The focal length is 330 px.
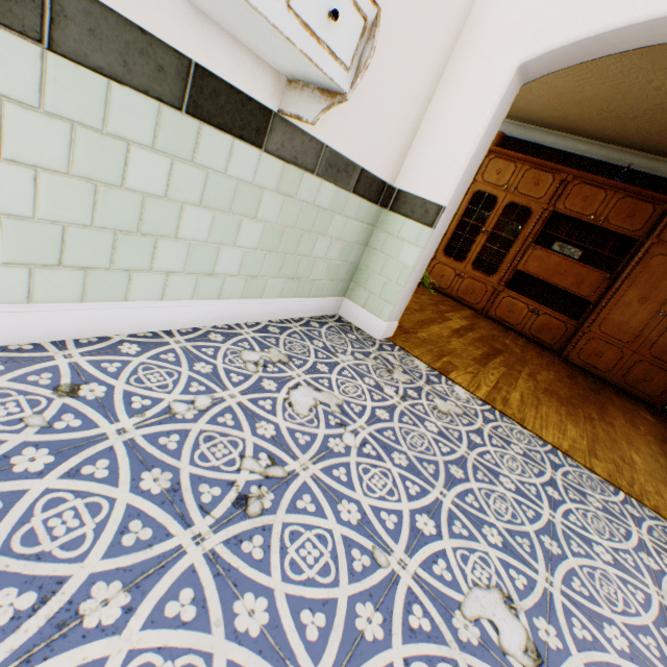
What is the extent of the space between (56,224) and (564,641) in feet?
6.96

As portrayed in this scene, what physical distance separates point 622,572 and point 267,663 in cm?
158

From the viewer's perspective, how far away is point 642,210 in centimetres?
476

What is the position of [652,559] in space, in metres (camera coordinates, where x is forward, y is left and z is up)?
(1.60, -1.53, -1.08)

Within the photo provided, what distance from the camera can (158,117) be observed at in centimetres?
119

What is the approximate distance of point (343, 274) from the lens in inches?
107

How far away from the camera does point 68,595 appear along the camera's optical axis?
2.26 feet

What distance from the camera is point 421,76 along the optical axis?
7.04ft

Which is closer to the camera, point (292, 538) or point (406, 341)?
point (292, 538)

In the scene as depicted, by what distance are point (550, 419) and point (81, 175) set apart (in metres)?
3.33

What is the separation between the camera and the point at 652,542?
1.73 meters

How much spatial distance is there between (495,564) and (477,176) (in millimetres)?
6238

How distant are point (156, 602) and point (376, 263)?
2.43 meters

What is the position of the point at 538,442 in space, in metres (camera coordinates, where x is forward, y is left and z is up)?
(2.25, -1.38, -0.74)

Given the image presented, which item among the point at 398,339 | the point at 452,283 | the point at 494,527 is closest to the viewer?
the point at 494,527

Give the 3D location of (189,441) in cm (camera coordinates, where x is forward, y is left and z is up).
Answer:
(114, 49, -37)

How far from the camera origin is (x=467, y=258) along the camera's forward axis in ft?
20.1

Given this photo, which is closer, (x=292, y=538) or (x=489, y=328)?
(x=292, y=538)

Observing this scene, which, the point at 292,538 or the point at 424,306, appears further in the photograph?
the point at 424,306

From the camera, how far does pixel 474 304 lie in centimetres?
614

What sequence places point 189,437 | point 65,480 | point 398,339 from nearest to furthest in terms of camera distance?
point 65,480
point 189,437
point 398,339

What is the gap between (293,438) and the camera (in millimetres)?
1357

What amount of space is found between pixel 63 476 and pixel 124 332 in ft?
2.54
